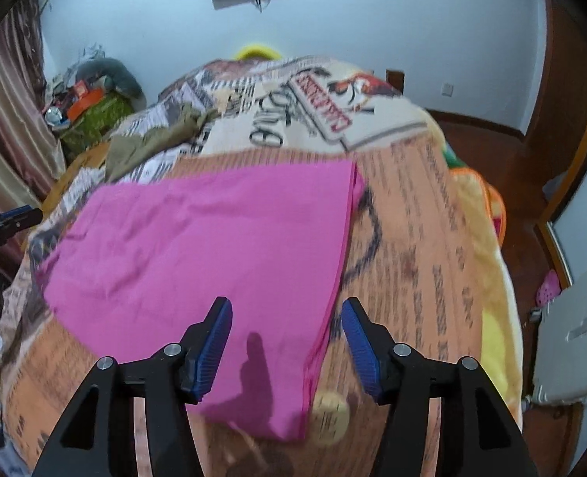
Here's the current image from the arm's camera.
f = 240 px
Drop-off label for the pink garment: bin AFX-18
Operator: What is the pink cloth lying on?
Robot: A brown patterned cover
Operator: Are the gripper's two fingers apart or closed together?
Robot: Apart
Operator: I need the actual distance from the surface at [460, 156] to the folded pink pants at [214, 251], not the on-screen one. [millimeters] A rough figure will do.
Robot: around 1522 millimetres
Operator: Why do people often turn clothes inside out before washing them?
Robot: It helps protect the outer side from fading and wear.
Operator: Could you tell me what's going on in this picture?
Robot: A black gripper with blue pads is held over a bed-like surface with patterned covers, where a pink piece of fabric is laid out in a room with pale walls.
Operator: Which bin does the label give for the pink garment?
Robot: The label gives bin AFX-18.
